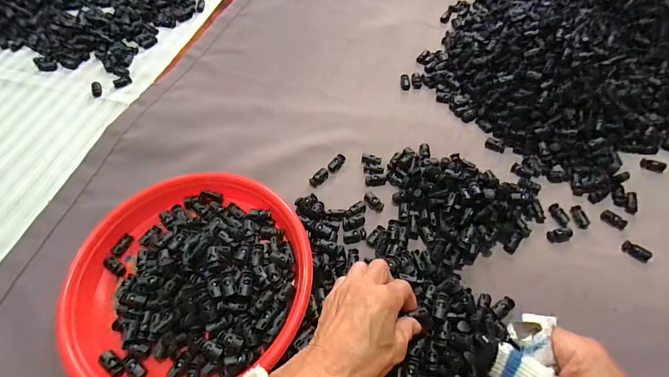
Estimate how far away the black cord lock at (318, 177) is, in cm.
47.2
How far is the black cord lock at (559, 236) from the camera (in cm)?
42.4
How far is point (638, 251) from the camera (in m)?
0.412
